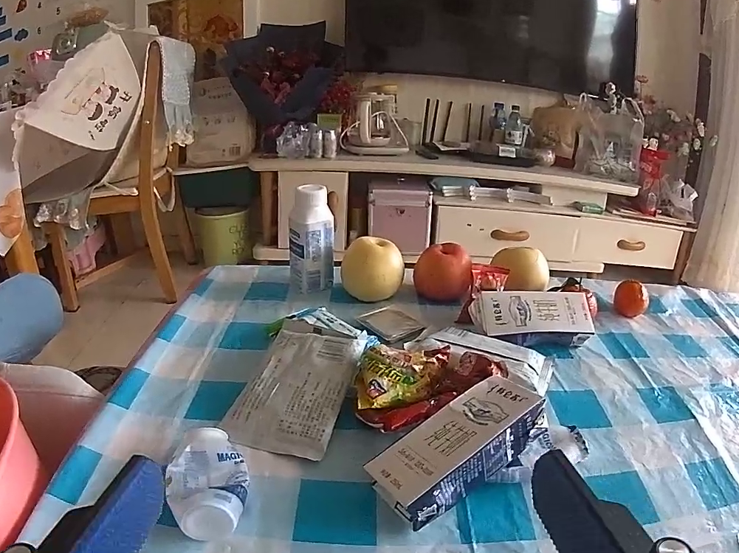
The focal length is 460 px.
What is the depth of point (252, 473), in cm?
32.8
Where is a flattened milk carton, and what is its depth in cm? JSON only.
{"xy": [458, 444], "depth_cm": 29.4}
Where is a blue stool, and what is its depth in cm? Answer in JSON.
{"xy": [8, 319], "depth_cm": 57.5}
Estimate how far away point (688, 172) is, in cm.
152.8
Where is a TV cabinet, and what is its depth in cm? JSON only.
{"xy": [495, 212], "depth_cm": 151.8}
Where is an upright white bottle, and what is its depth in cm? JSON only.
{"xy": [311, 238], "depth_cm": 55.1}
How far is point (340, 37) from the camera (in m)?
1.480
